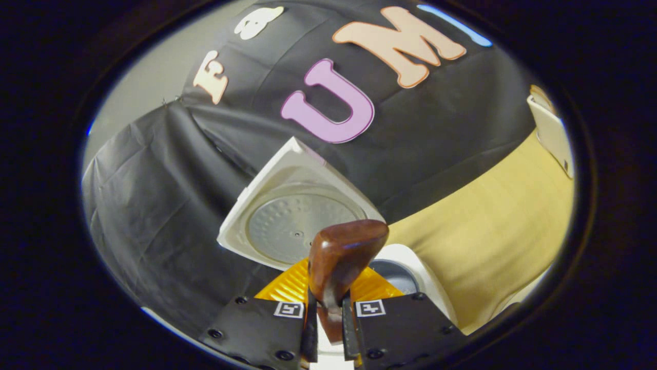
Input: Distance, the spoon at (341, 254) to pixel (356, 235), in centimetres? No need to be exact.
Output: The distance is about 1 cm.
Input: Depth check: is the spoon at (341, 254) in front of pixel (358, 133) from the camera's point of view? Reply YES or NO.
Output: YES.
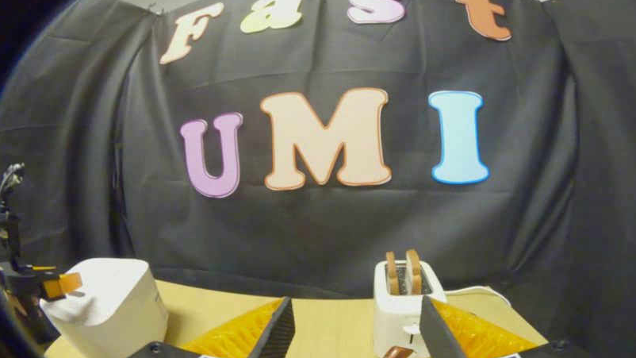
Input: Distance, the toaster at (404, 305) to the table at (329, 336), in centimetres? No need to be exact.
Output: The distance is about 24 cm.
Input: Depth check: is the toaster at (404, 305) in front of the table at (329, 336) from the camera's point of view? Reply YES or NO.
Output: YES.
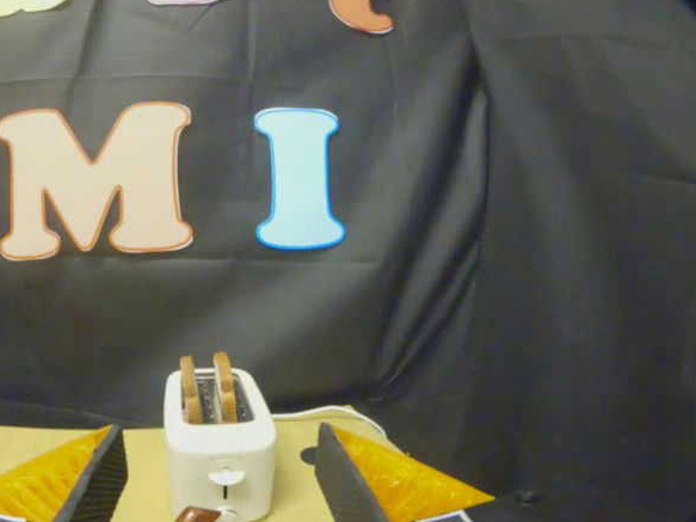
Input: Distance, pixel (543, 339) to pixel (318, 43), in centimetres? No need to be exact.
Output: The distance is about 84 cm.
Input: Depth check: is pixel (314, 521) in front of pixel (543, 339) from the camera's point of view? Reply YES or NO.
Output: YES.
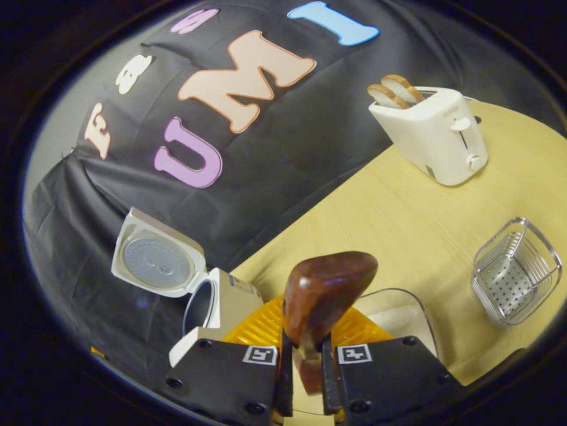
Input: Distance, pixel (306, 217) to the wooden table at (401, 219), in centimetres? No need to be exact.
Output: The distance is about 32 cm.
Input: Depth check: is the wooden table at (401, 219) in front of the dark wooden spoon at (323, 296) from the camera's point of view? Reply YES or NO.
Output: NO.
